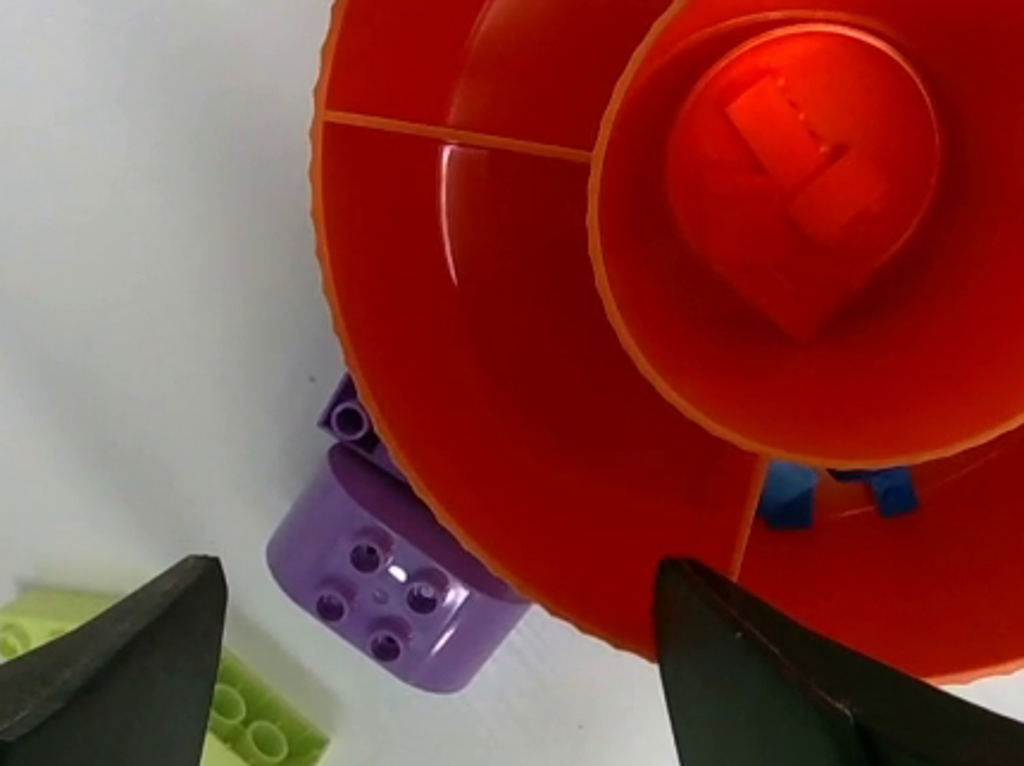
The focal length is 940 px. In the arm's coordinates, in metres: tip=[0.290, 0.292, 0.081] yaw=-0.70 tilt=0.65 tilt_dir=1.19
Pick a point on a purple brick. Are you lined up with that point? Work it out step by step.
Purple brick: at (358, 550)
Where the gripper would land if lowered straight down: (524, 436)
Offset right in the image ≈ -0.033 m
Offset up in the image ≈ -0.020 m
Image right, in the arm's axes = (cos(yaw), sin(yaw)) = (cos(-0.70), sin(-0.70)) = (0.765, -0.644)
Image up, in the arm's axes = (-sin(yaw), cos(yaw)) = (0.644, 0.765)
Move = offset right · image right + offset up · image up = -0.033 · (0.765, -0.644) + (-0.020) · (0.644, 0.765) = (-0.038, 0.006) m
New position = tip + move = (0.290, 0.292) + (-0.038, 0.006) = (0.252, 0.298) m
Distance to move = √((-0.038)² + 0.006²) = 0.038 m
Lined up (within 0.02 m)? 0.038 ≥ 0.02, so no
